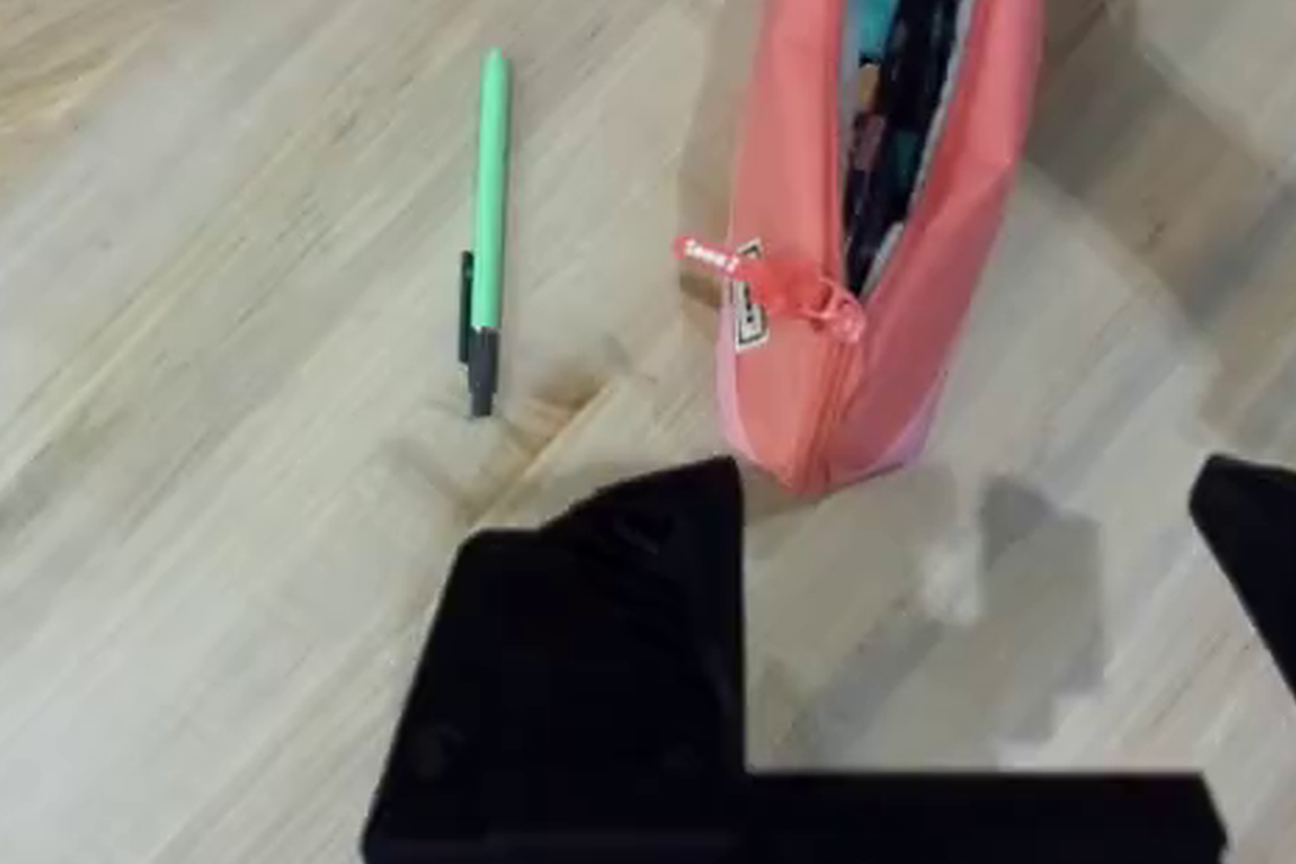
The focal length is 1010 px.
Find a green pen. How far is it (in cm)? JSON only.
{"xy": [483, 274], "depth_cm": 38.6}
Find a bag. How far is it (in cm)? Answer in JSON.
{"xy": [848, 288], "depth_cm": 32.1}
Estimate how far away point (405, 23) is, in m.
0.41
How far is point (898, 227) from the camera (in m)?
0.33
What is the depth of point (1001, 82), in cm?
32.7
